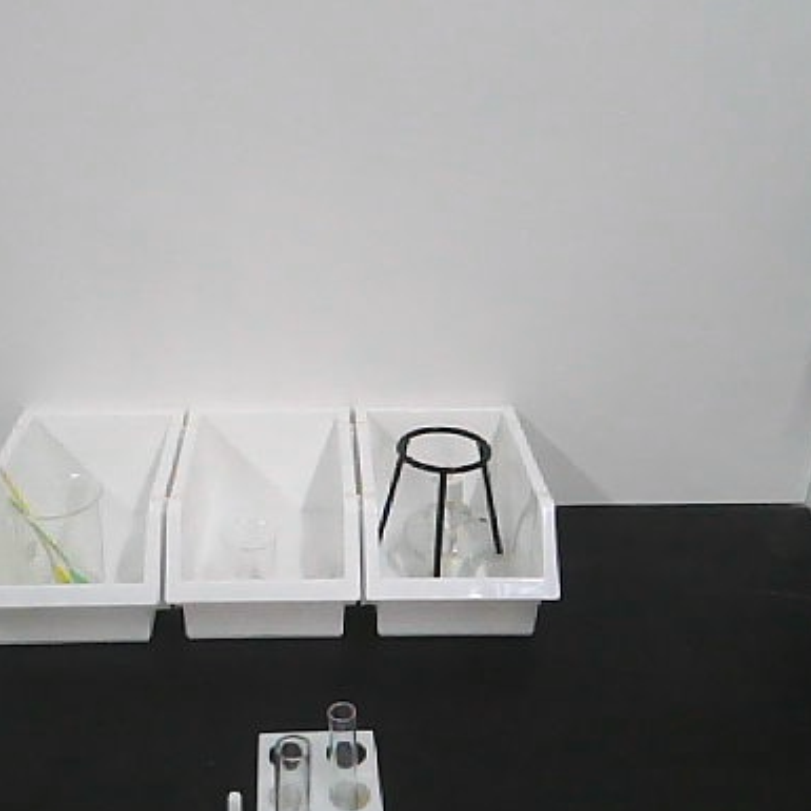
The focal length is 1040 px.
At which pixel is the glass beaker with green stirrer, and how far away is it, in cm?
(66, 512), 100.4 cm
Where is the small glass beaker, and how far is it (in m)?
(247, 544), 0.957 m
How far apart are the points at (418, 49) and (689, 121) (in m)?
0.248
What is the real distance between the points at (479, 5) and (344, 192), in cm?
18.9
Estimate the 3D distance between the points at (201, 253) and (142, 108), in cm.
13.3
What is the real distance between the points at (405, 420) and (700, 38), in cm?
42.0
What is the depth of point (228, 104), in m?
0.882
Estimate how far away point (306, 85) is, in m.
0.880
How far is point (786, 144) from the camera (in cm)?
91.6
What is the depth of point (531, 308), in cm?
96.5
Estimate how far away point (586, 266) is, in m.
0.950
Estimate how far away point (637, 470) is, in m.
1.038
